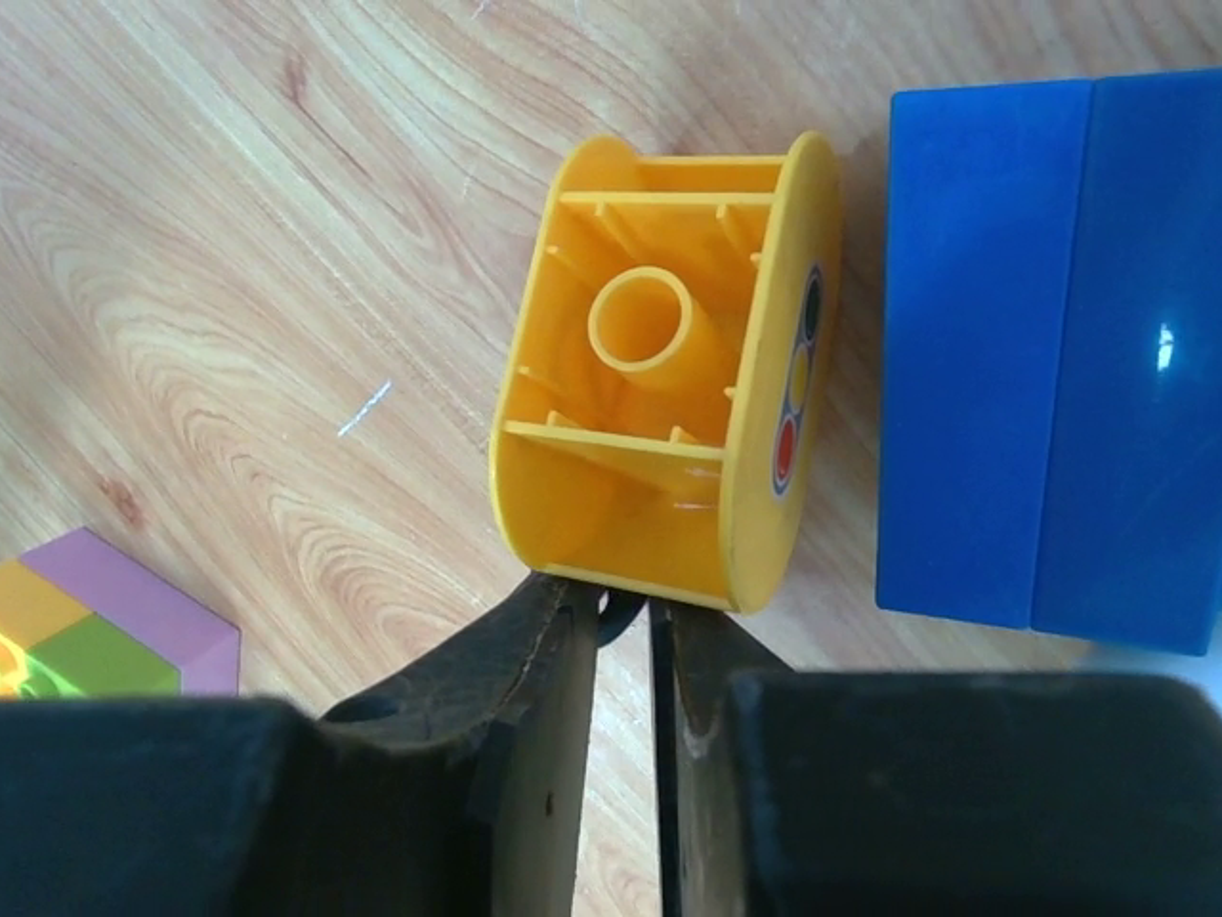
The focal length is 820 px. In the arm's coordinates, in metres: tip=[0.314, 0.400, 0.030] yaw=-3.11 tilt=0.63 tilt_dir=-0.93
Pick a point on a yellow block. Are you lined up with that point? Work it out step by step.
Yellow block: pixel (6, 610)
Spot straight below the gripper: (648, 525)
Error right in the image ~ -0.173 m
Error up in the image ~ -0.044 m
Image right, in the arm's axes = (cos(yaw), sin(yaw)) = (cos(-3.11), sin(-3.11)) = (-1.000, -0.032)
Image up, in the arm's axes = (-sin(yaw), cos(yaw)) = (0.032, -1.000)
Move = error right * image right + error up * image up = -0.173 * (-1.000, -0.032) + (-0.044) * (0.032, -1.000) = (0.172, 0.050) m
Goal = tip + move = (0.314, 0.400) + (0.172, 0.050) = (0.486, 0.450) m
Length of the move = sqrt(0.172**2 + 0.050**2) = 0.179 m
Lined up (within 0.02 m)? 0.179 >= 0.02, so no
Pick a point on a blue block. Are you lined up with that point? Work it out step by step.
Blue block: pixel (986, 144)
Spot straight below the gripper: (648, 525)
Error right in the image ~ 0.054 m
Error up in the image ~ 0.069 m
Image right, in the arm's axes = (cos(yaw), sin(yaw)) = (cos(-3.11), sin(-3.11)) = (-1.000, -0.032)
Image up, in the arm's axes = (-sin(yaw), cos(yaw)) = (0.032, -1.000)
Move = error right * image right + error up * image up = 0.054 * (-1.000, -0.032) + 0.069 * (0.032, -1.000) = (-0.052, -0.071) m
Goal = tip + move = (0.314, 0.400) + (-0.052, -0.071) = (0.262, 0.329) m
Length of the move = sqrt((-0.052)**2 + (-0.071)**2) = 0.088 m
Lined up (within 0.02 m)? 0.088 >= 0.02, so no
